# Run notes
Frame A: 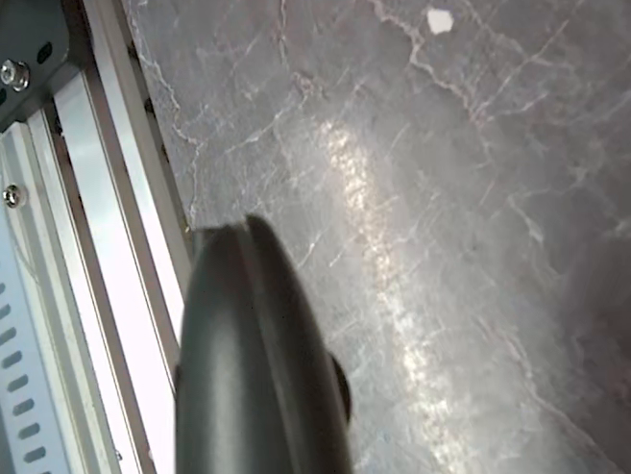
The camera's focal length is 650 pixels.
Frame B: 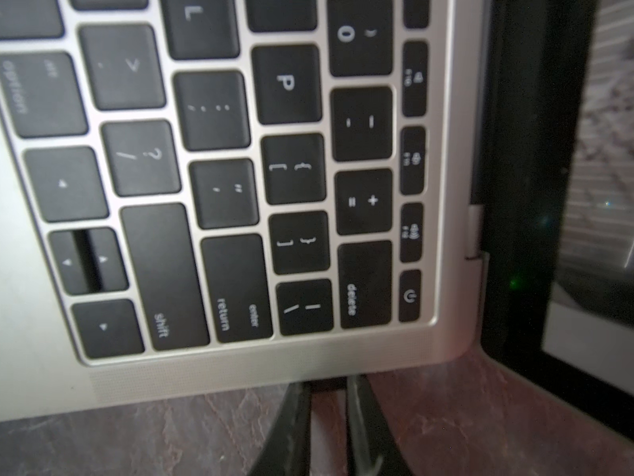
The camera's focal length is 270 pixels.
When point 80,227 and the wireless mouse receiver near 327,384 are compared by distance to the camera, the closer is point 80,227.
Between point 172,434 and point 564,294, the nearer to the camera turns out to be point 564,294.
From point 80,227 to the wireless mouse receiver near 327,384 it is 8.5 centimetres.
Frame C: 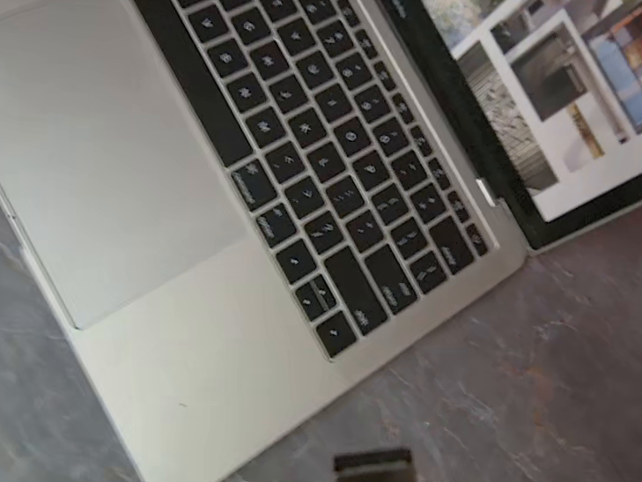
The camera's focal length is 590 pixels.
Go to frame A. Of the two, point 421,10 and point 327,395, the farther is point 421,10.
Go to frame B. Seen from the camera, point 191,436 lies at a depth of 10.1 centimetres.
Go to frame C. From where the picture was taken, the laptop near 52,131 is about 28.3 centimetres away.
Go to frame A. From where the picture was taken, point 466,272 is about 19.4 centimetres away.
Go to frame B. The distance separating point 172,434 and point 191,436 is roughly 0.6 centimetres.
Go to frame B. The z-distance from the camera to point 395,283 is 8.1 centimetres.
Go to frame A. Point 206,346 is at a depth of 7.6 centimetres.
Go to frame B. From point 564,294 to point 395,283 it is 4.1 centimetres.
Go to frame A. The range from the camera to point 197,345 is 7.7 centimetres.
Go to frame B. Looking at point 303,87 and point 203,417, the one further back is point 203,417.
